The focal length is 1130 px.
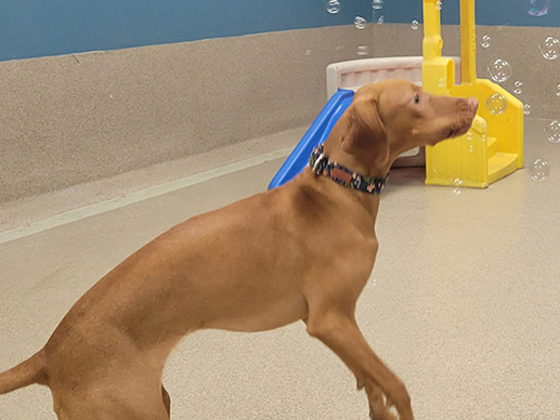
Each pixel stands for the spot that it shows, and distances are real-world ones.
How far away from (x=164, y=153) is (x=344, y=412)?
11.2ft

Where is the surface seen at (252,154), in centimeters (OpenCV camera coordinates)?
(-14, -30, 624)

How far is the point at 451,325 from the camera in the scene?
323 cm

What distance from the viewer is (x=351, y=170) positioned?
167 cm

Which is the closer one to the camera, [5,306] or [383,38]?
[5,306]

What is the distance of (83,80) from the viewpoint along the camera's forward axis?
17.7ft

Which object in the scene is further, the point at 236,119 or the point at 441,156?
the point at 236,119

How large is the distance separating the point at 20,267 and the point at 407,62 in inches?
102

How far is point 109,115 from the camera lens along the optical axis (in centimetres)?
557

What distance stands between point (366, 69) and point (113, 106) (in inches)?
50.2

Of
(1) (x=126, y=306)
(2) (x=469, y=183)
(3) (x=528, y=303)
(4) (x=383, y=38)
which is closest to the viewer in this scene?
(1) (x=126, y=306)

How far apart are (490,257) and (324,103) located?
3.54 metres

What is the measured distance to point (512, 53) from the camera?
7.34 metres

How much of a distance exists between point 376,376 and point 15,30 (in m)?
3.77

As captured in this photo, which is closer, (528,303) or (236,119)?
(528,303)

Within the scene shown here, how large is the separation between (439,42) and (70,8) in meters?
1.70

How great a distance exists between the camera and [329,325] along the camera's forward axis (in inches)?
64.4

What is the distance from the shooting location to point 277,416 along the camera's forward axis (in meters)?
2.68

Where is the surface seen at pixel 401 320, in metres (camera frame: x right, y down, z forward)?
(0.35, 0.32, 3.28)

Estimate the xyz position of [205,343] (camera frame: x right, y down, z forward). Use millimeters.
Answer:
(-201, 368, 3189)

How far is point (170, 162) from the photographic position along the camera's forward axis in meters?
5.94

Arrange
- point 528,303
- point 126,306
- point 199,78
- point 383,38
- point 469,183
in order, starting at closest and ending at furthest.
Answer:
point 126,306
point 528,303
point 469,183
point 199,78
point 383,38

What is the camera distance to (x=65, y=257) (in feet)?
13.6
